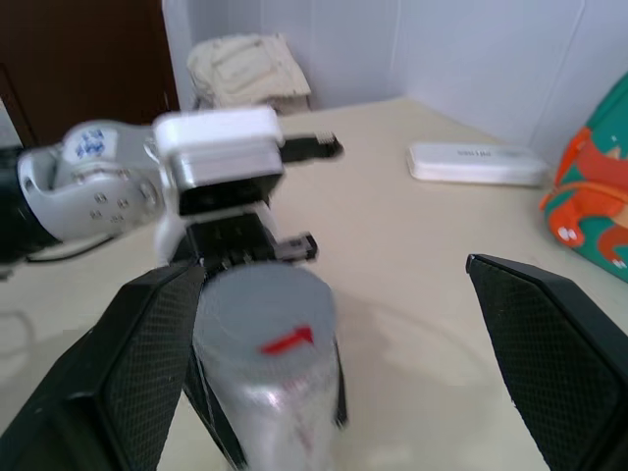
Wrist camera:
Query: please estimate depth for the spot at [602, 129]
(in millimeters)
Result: About 415 mm from the camera.
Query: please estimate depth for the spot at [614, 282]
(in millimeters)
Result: About 402 mm from the camera.
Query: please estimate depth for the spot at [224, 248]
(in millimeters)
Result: About 170 mm from the camera.
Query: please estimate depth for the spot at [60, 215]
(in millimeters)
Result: About 214 mm from the camera.
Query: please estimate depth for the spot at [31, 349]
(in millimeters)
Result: About 318 mm from the camera.
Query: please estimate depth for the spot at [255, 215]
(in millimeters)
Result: About 186 mm from the camera.
